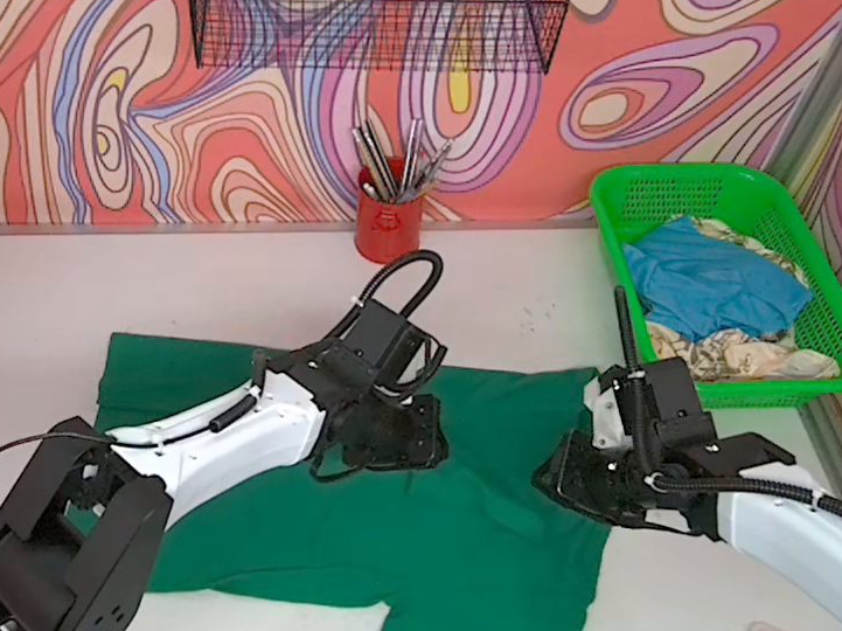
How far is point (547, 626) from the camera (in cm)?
86.3
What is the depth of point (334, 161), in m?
1.212
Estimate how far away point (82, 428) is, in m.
0.533
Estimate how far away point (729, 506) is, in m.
0.608
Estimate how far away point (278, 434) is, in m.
0.628
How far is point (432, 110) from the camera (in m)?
1.148
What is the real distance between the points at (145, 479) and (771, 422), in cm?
83.3
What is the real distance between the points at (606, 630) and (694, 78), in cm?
70.0
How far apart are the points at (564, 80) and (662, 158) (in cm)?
21.3
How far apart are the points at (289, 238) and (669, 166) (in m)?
0.552
